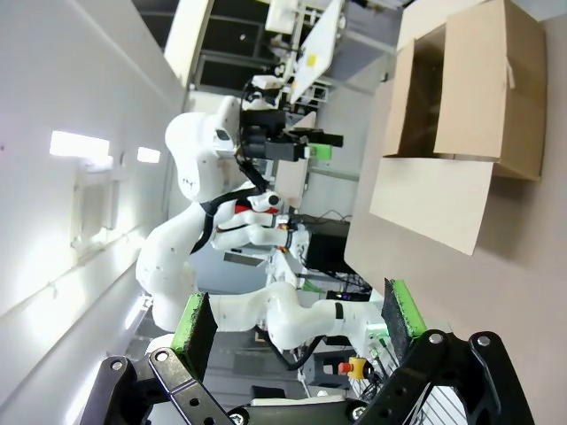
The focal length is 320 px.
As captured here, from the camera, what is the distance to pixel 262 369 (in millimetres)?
4151

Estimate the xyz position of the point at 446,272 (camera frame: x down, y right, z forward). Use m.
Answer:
(0.101, 0.308, 0.559)

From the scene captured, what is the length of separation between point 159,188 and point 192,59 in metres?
2.210

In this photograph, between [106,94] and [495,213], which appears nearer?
[495,213]

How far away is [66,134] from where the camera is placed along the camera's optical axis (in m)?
2.081

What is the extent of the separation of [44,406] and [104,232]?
1.994m

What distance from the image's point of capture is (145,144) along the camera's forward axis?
4044 millimetres

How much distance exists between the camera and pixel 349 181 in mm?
3290

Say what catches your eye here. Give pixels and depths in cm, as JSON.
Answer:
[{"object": "box", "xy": [483, 80], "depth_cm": 35.2}]

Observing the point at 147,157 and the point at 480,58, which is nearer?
the point at 480,58

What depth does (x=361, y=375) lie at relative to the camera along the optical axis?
991mm

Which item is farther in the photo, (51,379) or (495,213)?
(51,379)

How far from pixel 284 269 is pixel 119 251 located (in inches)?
96.78

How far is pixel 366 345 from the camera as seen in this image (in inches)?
36.22

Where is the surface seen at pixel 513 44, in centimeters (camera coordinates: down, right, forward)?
(-23.5, 30.8, 30.9)

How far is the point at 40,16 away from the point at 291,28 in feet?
9.371

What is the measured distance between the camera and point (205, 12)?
4558 mm

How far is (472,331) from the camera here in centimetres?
45.3
